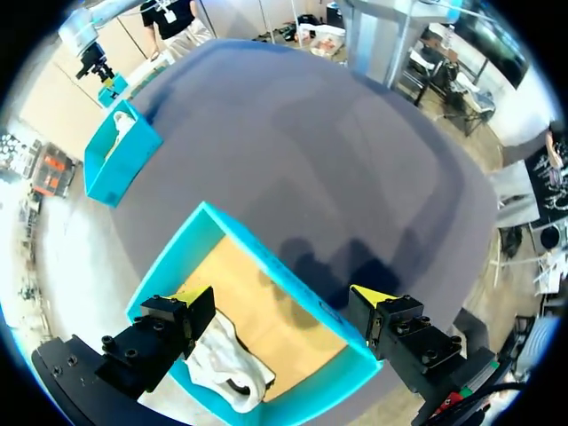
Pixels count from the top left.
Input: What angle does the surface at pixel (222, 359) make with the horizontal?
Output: 73 deg
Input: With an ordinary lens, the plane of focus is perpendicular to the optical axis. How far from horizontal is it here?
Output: 16 deg
